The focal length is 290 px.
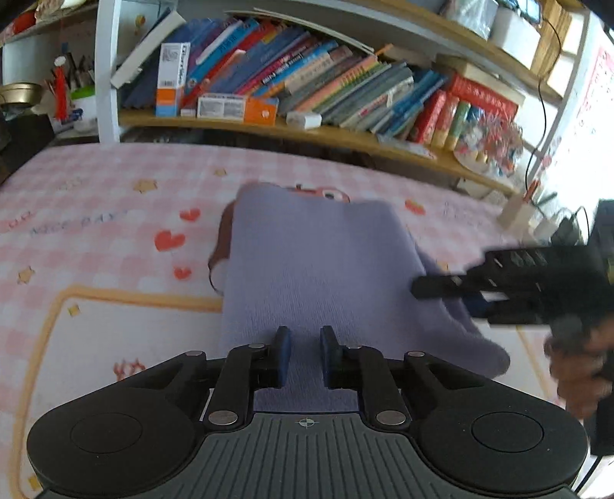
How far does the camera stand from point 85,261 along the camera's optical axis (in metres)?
0.23

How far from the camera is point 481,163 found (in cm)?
55.7

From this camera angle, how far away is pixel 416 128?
21.16 inches

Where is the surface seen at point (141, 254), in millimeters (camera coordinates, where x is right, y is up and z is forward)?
(-165, 10, 249)

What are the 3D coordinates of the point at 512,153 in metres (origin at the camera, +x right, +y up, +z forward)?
(0.484, 0.264, 0.516)

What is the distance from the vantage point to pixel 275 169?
0.42 m

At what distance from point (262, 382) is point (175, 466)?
51 millimetres

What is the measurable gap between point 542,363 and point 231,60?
67.5 centimetres

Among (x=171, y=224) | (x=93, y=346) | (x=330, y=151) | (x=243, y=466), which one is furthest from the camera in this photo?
(x=330, y=151)

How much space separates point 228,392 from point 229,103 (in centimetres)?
49.7

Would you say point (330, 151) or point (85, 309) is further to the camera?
point (330, 151)

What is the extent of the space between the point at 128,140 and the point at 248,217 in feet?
1.42

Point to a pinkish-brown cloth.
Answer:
(320,268)

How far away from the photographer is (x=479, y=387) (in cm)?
6.5

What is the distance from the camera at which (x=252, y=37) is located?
394mm

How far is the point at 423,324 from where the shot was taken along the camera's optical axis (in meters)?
0.18

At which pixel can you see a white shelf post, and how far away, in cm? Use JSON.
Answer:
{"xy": [108, 73], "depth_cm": 32.1}

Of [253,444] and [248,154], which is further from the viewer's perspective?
[248,154]

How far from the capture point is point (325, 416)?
0.199 feet
